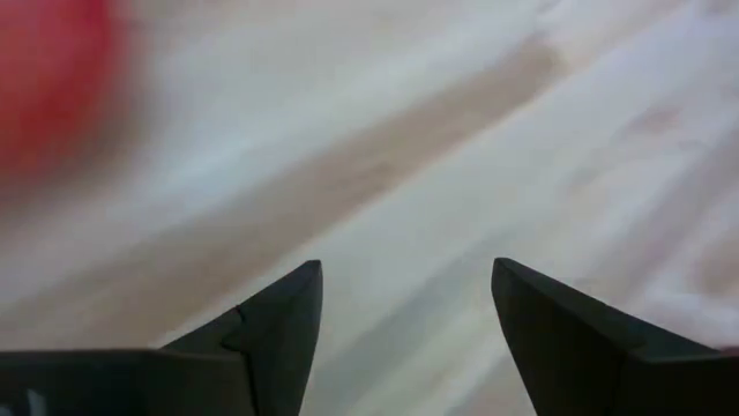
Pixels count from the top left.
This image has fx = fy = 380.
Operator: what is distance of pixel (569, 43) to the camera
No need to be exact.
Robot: 22 cm
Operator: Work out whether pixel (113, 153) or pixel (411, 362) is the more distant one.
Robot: Pixel (411, 362)
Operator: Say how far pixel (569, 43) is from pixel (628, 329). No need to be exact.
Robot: 21 cm
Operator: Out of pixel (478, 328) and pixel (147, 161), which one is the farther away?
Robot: Pixel (478, 328)
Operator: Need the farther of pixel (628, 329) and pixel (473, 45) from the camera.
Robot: Pixel (473, 45)
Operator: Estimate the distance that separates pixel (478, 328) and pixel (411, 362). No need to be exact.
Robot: 4 cm
